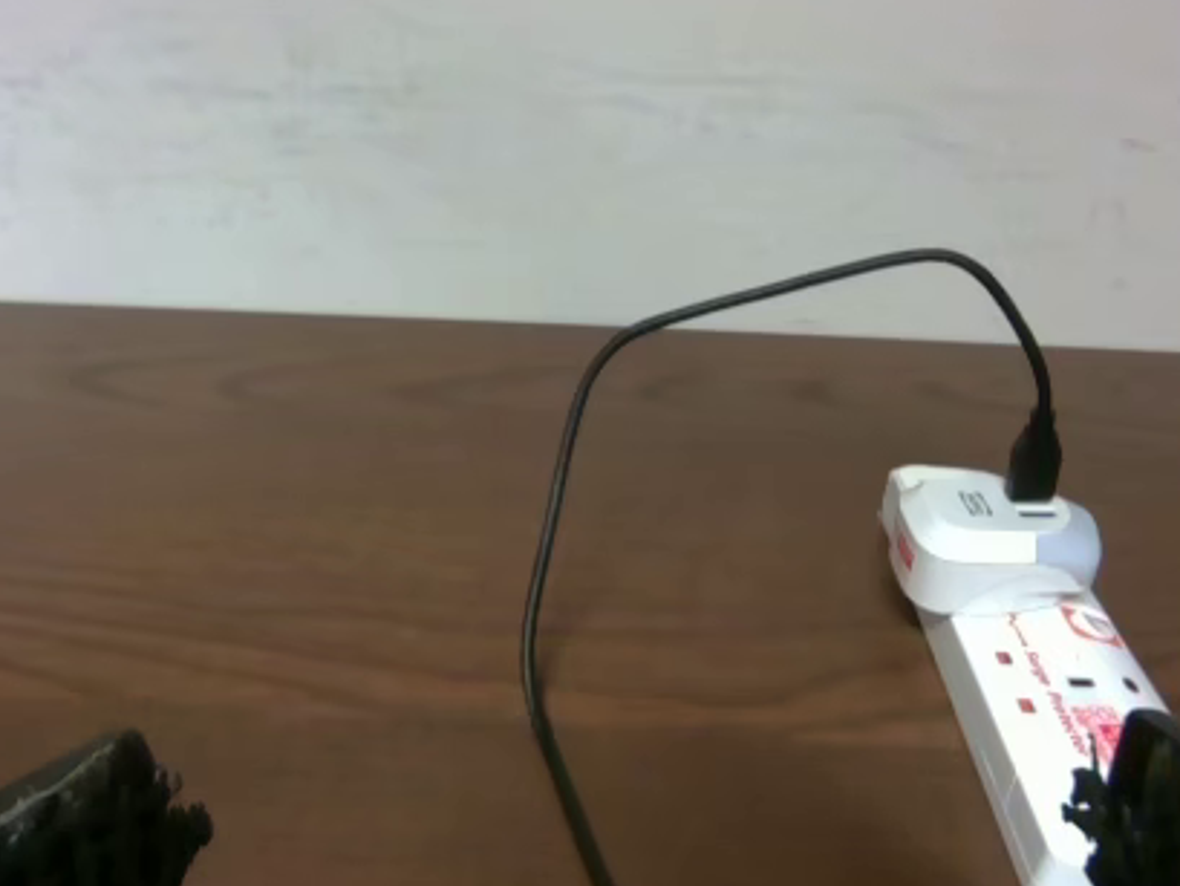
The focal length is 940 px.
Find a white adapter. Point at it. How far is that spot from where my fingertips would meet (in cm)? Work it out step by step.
Where the fingertips would meet: pixel (612, 812), depth ≈ 9.5 cm
White adapter: pixel (991, 555), depth ≈ 32.8 cm
Forward = object depth - fingertip depth = 32.8 - 9.5 = 23.3 cm
Right of the fingertips ≈ 13.2 cm
Down from the fingertips ≈ -0.4 cm
Straight-line distance = sqrt(forward^2 + right^2 + down^2) = sqrt(23.3^2 + 13.2^2 + (-0.4)^2) = 26.8 cm
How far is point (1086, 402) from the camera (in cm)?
53.7
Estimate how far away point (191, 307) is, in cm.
62.7
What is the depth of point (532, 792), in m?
0.296
